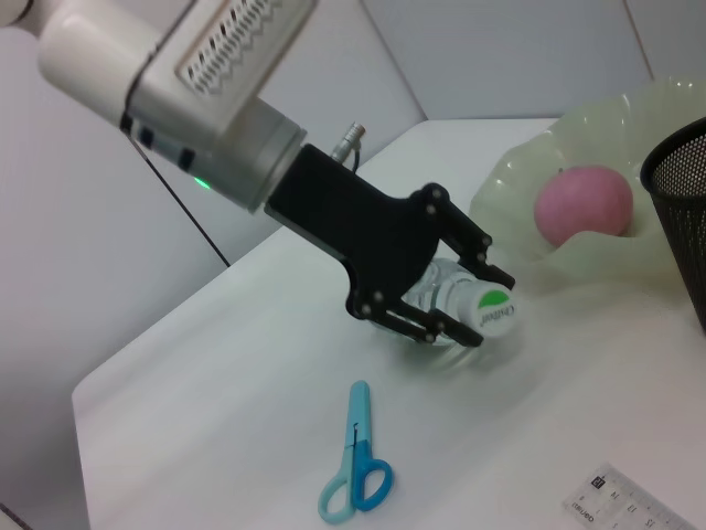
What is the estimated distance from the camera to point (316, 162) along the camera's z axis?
0.356 m

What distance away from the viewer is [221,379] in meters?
0.635

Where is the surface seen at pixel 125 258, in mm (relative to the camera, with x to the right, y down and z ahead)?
(-300, -9, 856)

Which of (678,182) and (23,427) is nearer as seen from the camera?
(678,182)

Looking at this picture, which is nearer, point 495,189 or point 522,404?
point 522,404

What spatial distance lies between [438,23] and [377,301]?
1.673ft

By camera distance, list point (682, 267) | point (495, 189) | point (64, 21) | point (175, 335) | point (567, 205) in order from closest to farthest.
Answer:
point (64, 21) < point (682, 267) < point (567, 205) < point (495, 189) < point (175, 335)

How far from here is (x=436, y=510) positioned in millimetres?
372

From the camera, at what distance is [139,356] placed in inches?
31.10

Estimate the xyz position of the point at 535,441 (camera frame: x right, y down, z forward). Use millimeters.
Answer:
(98, 98, 375)

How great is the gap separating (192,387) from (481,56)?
18.81 inches

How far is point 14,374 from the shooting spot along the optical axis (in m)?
0.813

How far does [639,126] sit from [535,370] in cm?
23.9

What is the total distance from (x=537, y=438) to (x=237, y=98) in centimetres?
24.3

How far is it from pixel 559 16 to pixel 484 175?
0.165 meters

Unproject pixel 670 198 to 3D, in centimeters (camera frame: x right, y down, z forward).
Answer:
(14.3, -3.2, 31.2)

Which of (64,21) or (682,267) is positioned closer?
(64,21)

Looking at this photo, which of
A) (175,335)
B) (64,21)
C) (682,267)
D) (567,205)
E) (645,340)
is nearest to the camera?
(64,21)

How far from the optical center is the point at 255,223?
0.934m

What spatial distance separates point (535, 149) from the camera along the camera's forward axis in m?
0.558

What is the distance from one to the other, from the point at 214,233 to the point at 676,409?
2.255ft

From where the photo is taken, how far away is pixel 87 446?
668 mm

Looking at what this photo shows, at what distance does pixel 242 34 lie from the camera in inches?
11.84
